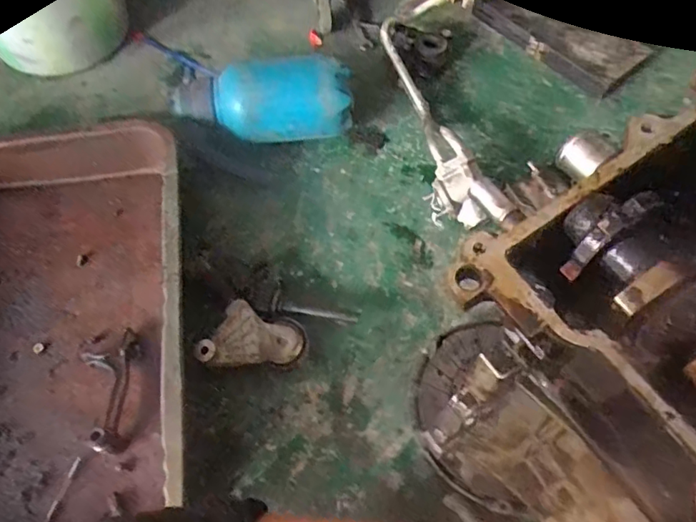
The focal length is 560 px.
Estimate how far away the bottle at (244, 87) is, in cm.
91.7
